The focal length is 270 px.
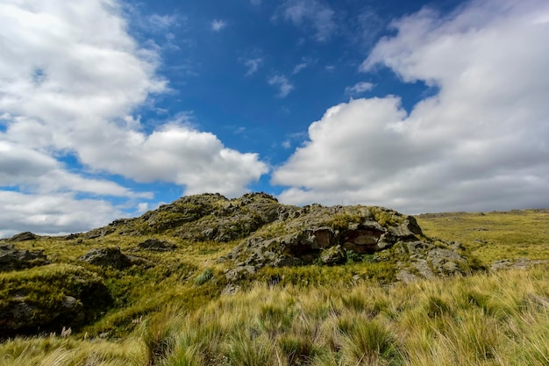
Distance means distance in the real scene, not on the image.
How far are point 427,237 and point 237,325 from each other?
22358mm

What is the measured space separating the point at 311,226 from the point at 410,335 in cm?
1733

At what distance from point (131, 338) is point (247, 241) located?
18.6m

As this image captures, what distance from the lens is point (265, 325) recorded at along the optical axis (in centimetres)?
535

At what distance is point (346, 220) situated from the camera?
21.3 meters

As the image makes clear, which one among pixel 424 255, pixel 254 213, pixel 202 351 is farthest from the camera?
pixel 254 213

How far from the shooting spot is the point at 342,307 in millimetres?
6426

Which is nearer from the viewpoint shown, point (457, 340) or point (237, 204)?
point (457, 340)

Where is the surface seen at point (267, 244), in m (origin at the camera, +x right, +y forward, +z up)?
(-0.50, 20.58, -4.64)

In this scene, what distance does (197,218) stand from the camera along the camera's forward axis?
54500mm

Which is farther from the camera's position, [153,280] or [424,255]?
[153,280]

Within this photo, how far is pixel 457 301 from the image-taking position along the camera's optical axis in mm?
5918

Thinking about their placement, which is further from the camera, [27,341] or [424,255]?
[424,255]

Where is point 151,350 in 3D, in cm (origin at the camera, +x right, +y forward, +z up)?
(-196, 434, -267)

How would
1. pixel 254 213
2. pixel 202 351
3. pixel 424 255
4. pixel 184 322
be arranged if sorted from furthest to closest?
pixel 254 213
pixel 424 255
pixel 184 322
pixel 202 351

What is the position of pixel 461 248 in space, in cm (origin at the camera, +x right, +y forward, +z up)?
(1813, 2636, -637)

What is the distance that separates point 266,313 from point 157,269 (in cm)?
2057

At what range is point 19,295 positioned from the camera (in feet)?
43.0

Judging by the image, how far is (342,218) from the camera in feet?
71.3

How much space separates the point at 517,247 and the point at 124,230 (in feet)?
224

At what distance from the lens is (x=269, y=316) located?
6.04 m

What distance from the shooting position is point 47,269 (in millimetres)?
16375

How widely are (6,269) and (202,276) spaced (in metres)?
12.0
